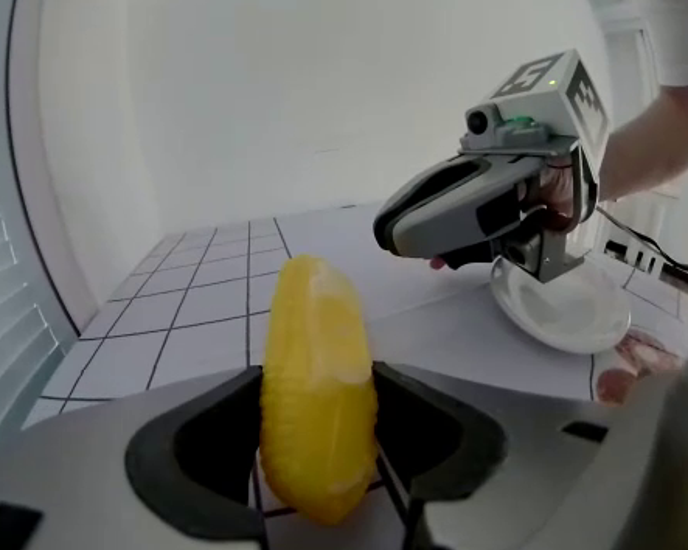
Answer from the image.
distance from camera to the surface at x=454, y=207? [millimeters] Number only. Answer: 105
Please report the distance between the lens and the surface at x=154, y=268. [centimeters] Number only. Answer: 25.5
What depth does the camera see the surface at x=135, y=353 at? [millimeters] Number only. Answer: 129
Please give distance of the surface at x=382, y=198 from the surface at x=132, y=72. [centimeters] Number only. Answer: 57.6
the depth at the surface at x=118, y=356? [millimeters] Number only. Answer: 123
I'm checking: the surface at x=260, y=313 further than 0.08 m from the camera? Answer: yes
